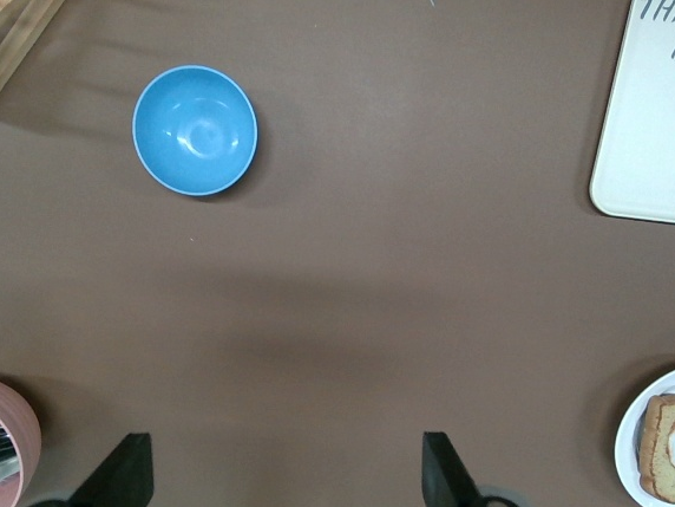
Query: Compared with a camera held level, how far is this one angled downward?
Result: 81 deg
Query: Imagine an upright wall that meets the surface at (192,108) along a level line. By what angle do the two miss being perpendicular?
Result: 22 deg
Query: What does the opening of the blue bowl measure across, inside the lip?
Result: 12 cm
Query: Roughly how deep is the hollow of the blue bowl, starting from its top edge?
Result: 4 cm
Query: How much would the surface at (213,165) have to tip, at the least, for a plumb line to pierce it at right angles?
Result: 17 deg
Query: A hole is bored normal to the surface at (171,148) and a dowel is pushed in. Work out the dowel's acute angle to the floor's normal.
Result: 33 deg
